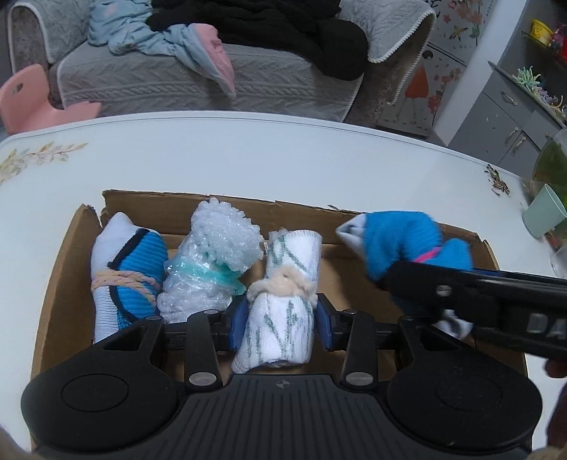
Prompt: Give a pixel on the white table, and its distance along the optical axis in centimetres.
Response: (248, 159), 25.6 cm

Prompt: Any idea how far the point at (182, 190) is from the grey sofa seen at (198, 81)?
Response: About 73.9 cm

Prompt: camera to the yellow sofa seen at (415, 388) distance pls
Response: Not found

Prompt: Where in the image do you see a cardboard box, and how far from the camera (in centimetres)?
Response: (56, 283), 10.0 cm

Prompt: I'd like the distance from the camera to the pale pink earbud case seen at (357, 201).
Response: No pale pink earbud case visible

